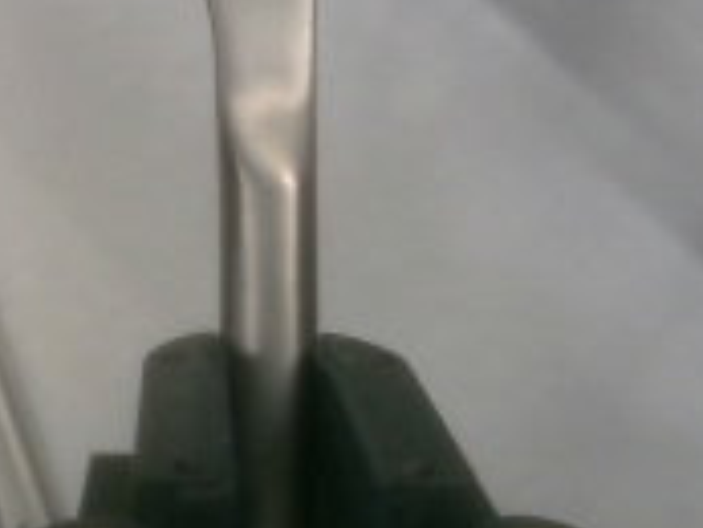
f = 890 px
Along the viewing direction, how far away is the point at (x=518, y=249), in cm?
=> around 18.5 cm
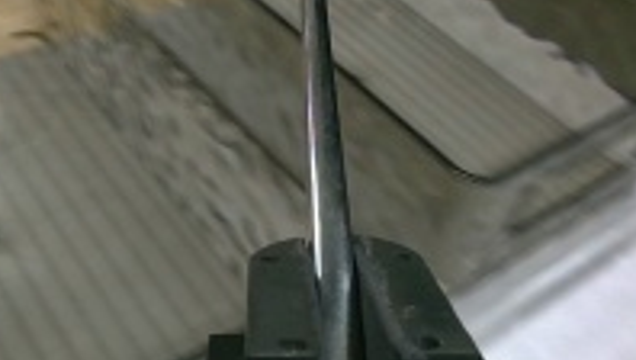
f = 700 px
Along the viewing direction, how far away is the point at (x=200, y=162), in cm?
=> around 26.2 cm
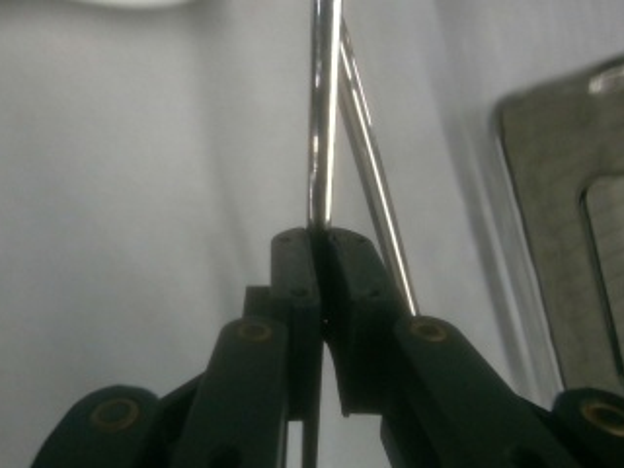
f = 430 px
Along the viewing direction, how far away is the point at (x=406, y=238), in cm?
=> around 17.0 cm
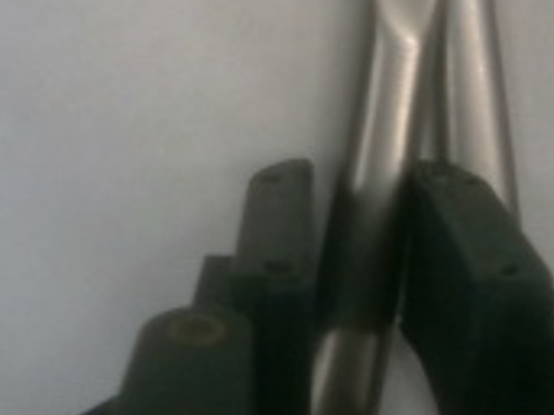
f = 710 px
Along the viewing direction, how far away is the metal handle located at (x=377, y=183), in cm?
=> around 8.7 cm
